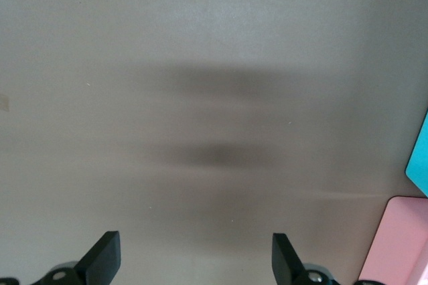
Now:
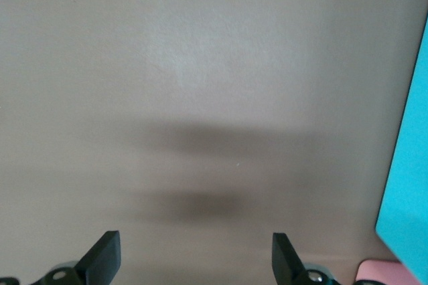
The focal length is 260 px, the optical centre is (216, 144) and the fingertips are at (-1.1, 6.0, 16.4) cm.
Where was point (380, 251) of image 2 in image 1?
[409, 190]
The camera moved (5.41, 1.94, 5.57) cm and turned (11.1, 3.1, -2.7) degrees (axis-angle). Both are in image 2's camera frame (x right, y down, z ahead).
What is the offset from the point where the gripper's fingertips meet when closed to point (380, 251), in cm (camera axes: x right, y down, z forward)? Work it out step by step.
In image 1: (409, 190)
Lens distortion: small, but the parallax is too slight for a reliable depth
Estimated depth ~ 30.1 cm
Right of the camera ~ 19.3 cm
Down from the camera ~ 12.6 cm
Offset = (right, down, depth) - fingertips = (19.3, 12.6, 30.1) - (-1.1, 6.0, 16.4) = (20.4, 6.6, 13.7) cm
Between the fingers? no
